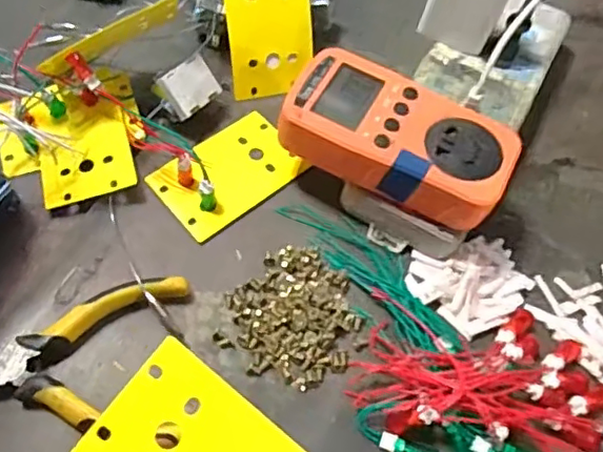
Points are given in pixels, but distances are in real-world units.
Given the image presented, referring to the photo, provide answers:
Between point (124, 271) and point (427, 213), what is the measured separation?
0.178m

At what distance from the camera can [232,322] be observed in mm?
344

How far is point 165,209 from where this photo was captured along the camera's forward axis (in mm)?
372

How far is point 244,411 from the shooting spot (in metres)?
0.238

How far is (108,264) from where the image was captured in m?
0.349

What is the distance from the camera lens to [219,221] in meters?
0.374

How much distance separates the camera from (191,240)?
1.199ft

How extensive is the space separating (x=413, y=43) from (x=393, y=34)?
0.056 ft

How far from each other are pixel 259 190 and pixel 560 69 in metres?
0.262

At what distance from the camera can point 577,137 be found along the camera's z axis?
45.9cm

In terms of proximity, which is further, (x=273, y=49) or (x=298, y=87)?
(x=273, y=49)

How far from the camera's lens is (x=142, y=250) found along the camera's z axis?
35.6cm

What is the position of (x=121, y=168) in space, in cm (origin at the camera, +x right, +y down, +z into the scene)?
(-11.4, -3.6, 36.8)

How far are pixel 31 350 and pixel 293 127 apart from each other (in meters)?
0.190

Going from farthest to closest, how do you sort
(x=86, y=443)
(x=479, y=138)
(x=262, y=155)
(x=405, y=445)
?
(x=262, y=155), (x=479, y=138), (x=405, y=445), (x=86, y=443)

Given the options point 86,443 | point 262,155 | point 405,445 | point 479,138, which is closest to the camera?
point 86,443

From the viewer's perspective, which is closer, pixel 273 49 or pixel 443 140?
pixel 443 140

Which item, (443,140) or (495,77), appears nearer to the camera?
(443,140)

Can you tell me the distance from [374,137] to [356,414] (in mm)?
150

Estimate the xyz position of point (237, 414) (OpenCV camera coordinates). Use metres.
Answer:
(-0.026, 0.074, 0.237)

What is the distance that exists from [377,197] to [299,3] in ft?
0.499

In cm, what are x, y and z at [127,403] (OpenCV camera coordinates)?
(-6.8, 6.9, 22.8)

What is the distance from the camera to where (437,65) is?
0.426 meters
